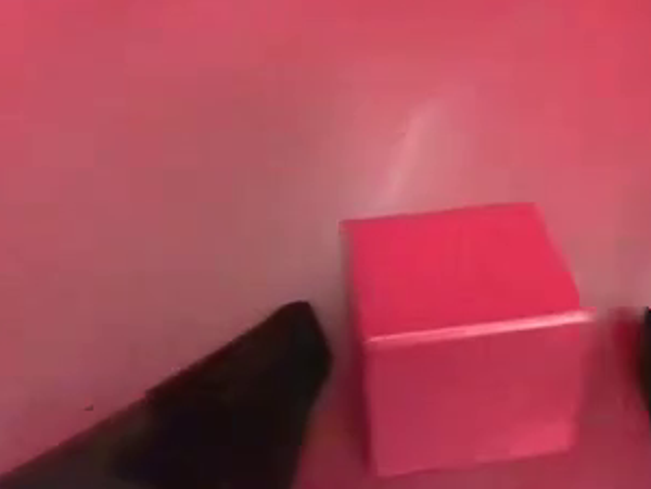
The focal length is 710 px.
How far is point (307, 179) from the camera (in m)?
0.11
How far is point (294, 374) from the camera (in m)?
0.09
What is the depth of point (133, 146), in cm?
10.8
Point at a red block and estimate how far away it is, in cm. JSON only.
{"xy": [476, 329], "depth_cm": 8.7}
